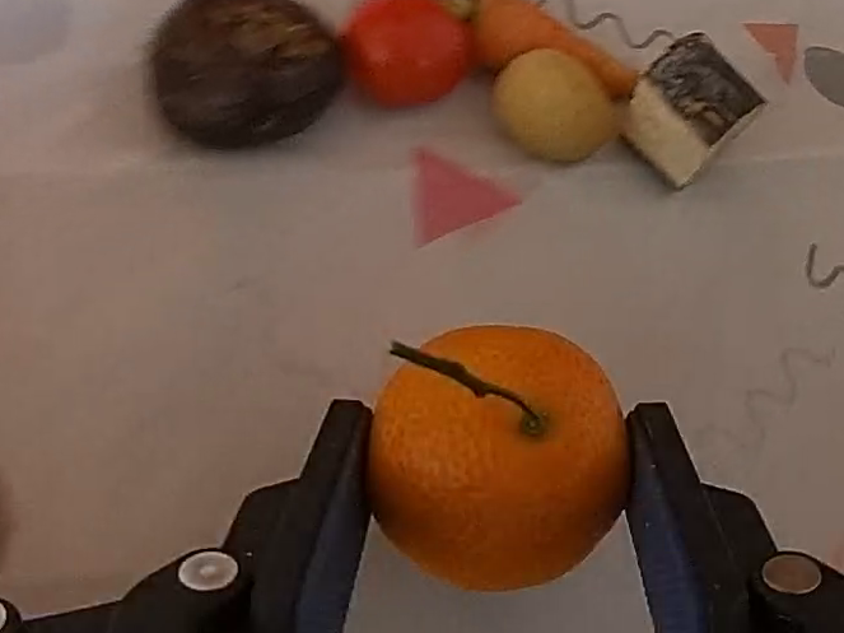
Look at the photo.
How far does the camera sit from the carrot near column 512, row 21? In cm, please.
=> The camera is 19.3cm from the carrot near column 512, row 21.
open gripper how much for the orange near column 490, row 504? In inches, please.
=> Close to 1.4in.
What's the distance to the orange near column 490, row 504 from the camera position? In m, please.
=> About 0.095m from the camera.
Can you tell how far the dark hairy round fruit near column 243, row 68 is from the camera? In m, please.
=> 0.158m, roughly.
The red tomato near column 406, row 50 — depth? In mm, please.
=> Close to 177mm.
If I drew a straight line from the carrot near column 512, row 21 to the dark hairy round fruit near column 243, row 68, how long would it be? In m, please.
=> Somewhere around 0.070m.
